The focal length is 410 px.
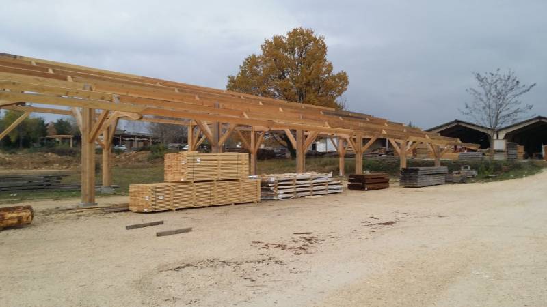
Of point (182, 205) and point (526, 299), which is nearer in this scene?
point (526, 299)

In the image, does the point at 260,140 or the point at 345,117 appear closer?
the point at 260,140

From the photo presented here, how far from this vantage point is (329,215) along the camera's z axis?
11406mm

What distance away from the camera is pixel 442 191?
18750 millimetres

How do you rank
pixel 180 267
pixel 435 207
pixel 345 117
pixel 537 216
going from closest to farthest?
1. pixel 180 267
2. pixel 537 216
3. pixel 435 207
4. pixel 345 117

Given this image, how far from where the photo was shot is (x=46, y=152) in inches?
1566

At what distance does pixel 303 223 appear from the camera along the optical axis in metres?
10.1

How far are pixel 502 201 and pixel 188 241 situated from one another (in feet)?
38.3

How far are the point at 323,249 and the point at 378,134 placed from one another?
14.8 meters

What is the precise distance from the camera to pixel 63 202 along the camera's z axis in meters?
14.4

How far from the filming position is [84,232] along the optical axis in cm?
880

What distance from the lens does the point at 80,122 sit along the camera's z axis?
495 inches

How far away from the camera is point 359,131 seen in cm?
2041

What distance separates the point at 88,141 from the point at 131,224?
3889 millimetres

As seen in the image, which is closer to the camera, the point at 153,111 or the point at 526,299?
the point at 526,299

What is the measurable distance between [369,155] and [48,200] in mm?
27913

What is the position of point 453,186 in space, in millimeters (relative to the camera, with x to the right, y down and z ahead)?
(9373, 1725, 21219)

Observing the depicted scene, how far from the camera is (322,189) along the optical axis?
1736 cm

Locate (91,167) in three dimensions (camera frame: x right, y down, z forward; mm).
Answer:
(-5515, 424, 12344)

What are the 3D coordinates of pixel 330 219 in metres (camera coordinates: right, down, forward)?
(1.51, 1.75, 10.80)

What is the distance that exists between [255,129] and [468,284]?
50.1 ft

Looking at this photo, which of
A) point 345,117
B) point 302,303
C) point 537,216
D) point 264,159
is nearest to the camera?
point 302,303

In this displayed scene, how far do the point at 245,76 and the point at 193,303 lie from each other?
29.0 m
